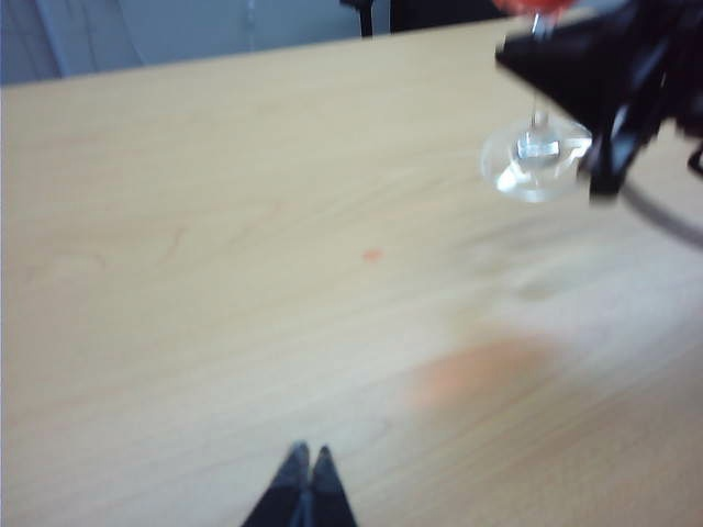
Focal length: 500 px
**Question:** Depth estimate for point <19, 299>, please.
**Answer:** 29.6 cm

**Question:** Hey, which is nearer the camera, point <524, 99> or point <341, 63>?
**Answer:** point <524, 99>

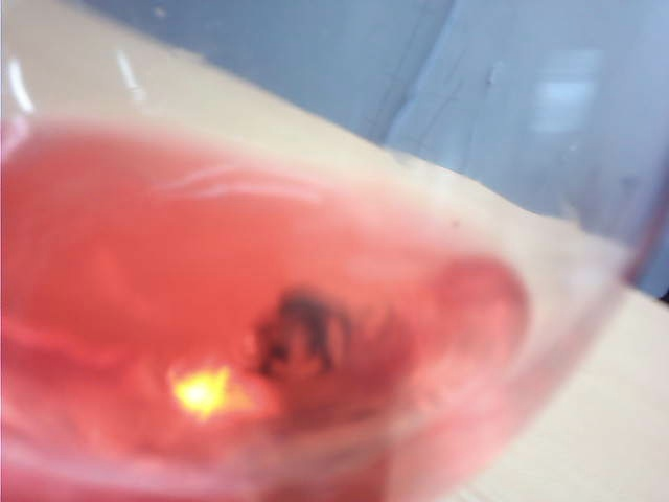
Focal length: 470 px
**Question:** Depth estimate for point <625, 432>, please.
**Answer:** 30.8 cm

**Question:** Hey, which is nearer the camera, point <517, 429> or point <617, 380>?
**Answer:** point <517, 429>

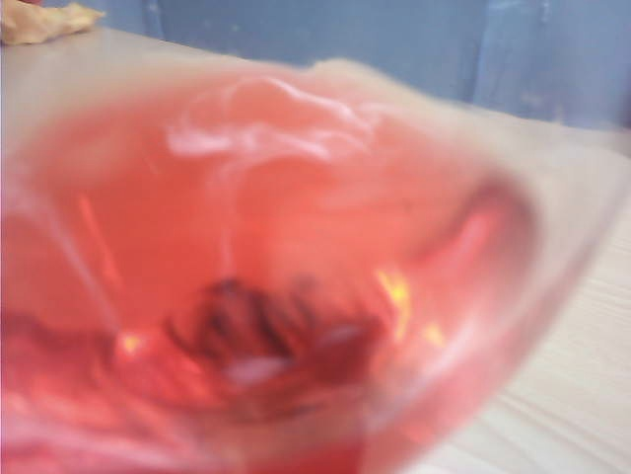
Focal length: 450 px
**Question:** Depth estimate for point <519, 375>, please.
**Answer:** 22.6 cm

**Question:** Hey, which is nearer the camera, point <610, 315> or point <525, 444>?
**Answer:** point <525, 444>

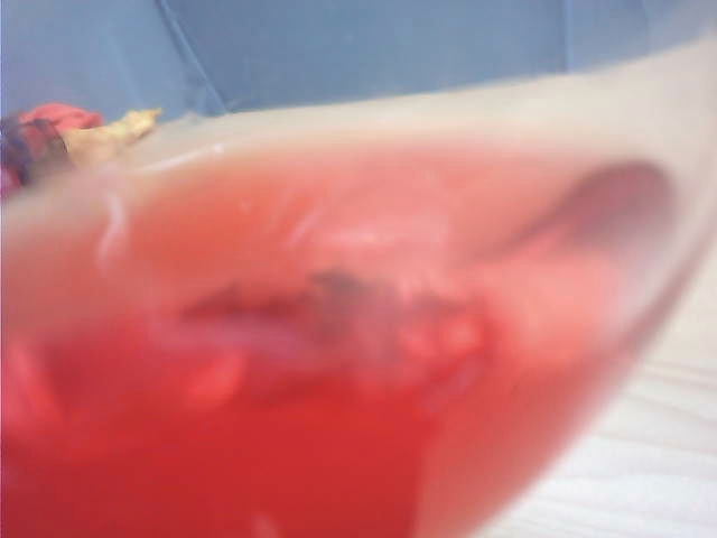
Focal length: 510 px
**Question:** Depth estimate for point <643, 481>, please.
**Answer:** 19.8 cm

